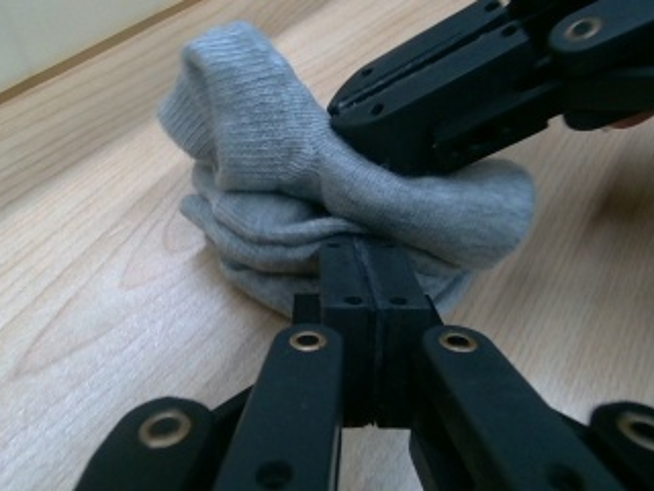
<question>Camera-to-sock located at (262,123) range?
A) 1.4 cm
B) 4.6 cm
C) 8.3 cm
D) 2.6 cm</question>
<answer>C</answer>
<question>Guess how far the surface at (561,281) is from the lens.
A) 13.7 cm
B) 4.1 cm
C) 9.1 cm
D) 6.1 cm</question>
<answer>A</answer>
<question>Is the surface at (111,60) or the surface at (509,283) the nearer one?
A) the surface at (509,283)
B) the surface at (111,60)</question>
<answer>A</answer>
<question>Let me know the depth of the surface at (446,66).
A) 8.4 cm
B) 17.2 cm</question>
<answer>A</answer>
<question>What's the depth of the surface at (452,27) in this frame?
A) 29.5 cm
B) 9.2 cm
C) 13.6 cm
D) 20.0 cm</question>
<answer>B</answer>
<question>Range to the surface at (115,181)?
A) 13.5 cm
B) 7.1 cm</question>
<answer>A</answer>
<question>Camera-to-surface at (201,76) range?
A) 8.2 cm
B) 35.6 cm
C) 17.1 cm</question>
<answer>A</answer>
